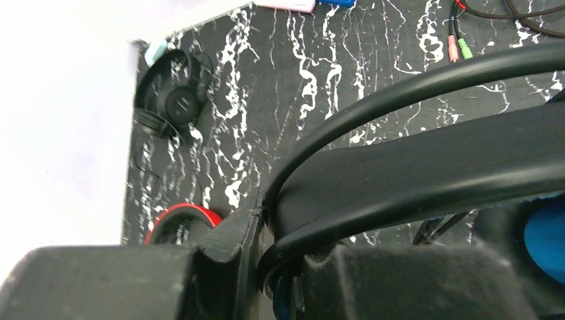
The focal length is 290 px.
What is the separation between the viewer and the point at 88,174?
53.7 centimetres

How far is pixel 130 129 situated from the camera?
62.7cm

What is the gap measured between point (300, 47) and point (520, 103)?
29.9 centimetres

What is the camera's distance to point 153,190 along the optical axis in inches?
21.22

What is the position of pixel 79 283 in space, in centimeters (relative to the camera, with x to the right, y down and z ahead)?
(-2.2, 1.3, 3.1)

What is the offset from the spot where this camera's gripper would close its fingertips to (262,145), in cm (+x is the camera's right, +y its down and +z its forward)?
(-2.1, -4.6, 30.4)

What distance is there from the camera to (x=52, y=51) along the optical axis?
0.51 metres

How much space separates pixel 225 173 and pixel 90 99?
12.93 inches

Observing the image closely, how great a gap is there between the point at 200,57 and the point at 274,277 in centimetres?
54.3

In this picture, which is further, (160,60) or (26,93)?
(160,60)

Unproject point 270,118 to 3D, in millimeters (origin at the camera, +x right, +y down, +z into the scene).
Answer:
(-11, -70, 457)

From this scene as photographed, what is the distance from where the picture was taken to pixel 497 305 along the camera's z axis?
3.0 centimetres

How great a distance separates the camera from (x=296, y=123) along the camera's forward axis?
0.43m

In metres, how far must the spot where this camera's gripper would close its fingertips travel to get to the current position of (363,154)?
0.07

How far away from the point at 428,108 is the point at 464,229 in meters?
0.15

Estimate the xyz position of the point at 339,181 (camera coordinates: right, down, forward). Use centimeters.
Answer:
(1.9, 0.6, 8.7)

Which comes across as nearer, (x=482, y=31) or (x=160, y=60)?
(x=482, y=31)

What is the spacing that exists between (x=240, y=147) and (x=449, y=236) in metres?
0.31

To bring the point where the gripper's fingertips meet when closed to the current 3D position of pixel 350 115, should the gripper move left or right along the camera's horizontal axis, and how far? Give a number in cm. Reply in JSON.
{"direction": "right", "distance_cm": 2.3}

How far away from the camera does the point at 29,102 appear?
0.47 m

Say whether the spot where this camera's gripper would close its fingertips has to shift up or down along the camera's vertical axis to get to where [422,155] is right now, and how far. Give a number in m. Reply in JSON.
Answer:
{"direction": "up", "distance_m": 0.020}

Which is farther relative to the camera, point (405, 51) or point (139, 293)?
point (405, 51)

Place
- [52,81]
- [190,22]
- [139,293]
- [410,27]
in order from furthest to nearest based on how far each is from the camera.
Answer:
1. [190,22]
2. [52,81]
3. [410,27]
4. [139,293]

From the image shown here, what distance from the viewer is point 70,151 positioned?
51.5 centimetres

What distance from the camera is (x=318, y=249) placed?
0.249 feet

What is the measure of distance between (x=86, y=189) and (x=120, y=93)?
8.65 inches

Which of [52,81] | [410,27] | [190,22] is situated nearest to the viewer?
[410,27]
